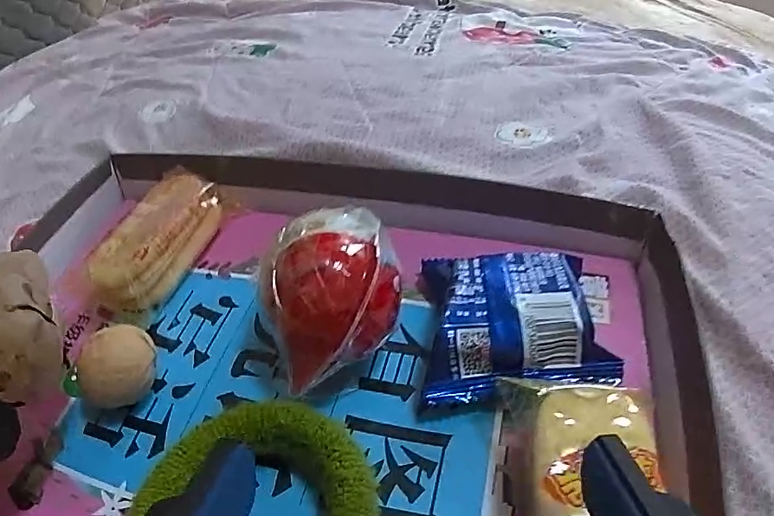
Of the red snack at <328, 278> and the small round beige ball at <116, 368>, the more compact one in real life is the small round beige ball.
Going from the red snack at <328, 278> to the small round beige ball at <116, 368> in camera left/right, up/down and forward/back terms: 8.1 centimetres to the left, 3.1 centimetres down and 0.1 centimetres forward.
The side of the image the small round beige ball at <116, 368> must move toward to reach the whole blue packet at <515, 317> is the right.
